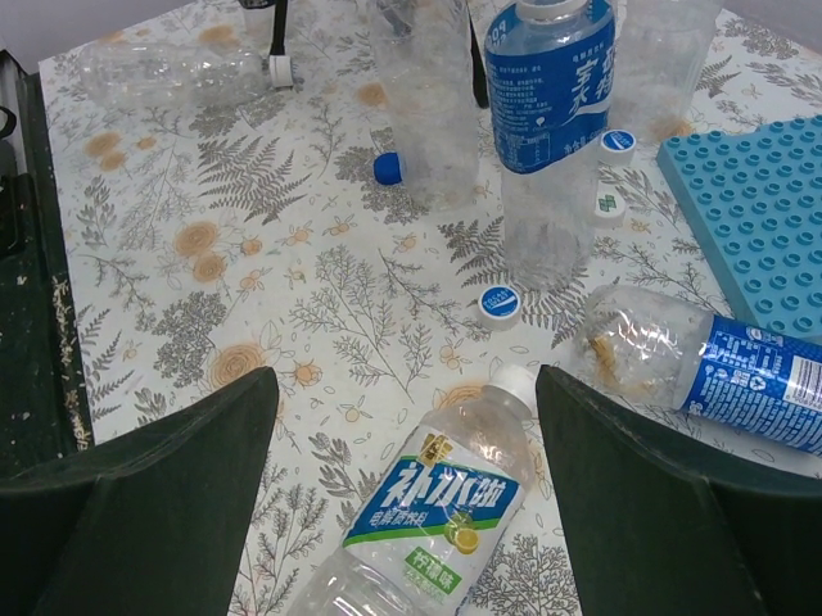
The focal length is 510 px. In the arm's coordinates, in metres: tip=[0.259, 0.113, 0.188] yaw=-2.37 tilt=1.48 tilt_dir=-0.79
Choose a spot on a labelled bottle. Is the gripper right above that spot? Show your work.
Labelled bottle: at (420, 539)
Where the gripper would land: (436, 485)
Offset right in the picture ≈ -0.007 m
Offset up in the picture ≈ -0.023 m
Picture right, in the arm's axes = (cos(yaw), sin(yaw)) = (cos(-2.37), sin(-2.37)) = (-0.717, -0.697)
Picture up, in the arm's axes = (-sin(yaw), cos(yaw)) = (0.697, -0.717)
Move = offset right × picture right + offset up × picture up = -0.007 × (-0.717, -0.697) + (-0.023) × (0.697, -0.717) = (-0.011, 0.021) m
Target = tip + move = (0.259, 0.113) + (-0.011, 0.021) = (0.248, 0.134) m
Distance to move = √((-0.011)² + 0.021²) = 0.024 m
Lined up (within 0.02 m)? 0.024 ≥ 0.02, so no
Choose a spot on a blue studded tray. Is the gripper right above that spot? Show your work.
Blue studded tray: at (749, 189)
Where the gripper would land: (436, 485)
Offset right in the picture ≈ 0.233 m
Offset up in the picture ≈ 0.215 m
Picture right, in the arm's axes = (cos(yaw), sin(yaw)) = (cos(-2.37), sin(-2.37)) = (-0.717, -0.697)
Picture up, in the arm's axes = (-sin(yaw), cos(yaw)) = (0.697, -0.717)
Move = offset right × picture right + offset up × picture up = 0.233 × (-0.717, -0.697) + 0.215 × (0.697, -0.717) = (-0.017, -0.317) m
Target = tip + move = (0.259, 0.113) + (-0.017, -0.317) = (0.242, -0.204) m
Distance to move = √((-0.017)² + (-0.317)²) = 0.317 m
Lined up (within 0.02 m)? 0.317 ≥ 0.02, so no
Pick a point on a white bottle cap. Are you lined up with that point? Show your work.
White bottle cap: at (501, 302)
Where the gripper would land: (436, 485)
Offset right in the picture ≈ 0.045 m
Offset up in the picture ≈ 0.136 m
Picture right, in the arm's axes = (cos(yaw), sin(yaw)) = (cos(-2.37), sin(-2.37)) = (-0.717, -0.697)
Picture up, in the arm's axes = (-sin(yaw), cos(yaw)) = (0.697, -0.717)
Move = offset right × picture right + offset up × picture up = 0.045 × (-0.717, -0.697) + 0.136 × (0.697, -0.717) = (0.063, -0.129) m
Target = tip + move = (0.259, 0.113) + (0.063, -0.129) = (0.322, -0.016) m
Distance to move = √(0.063² + (-0.129)²) = 0.144 m
Lined up (within 0.02 m)? 0.144 ≥ 0.02, so no
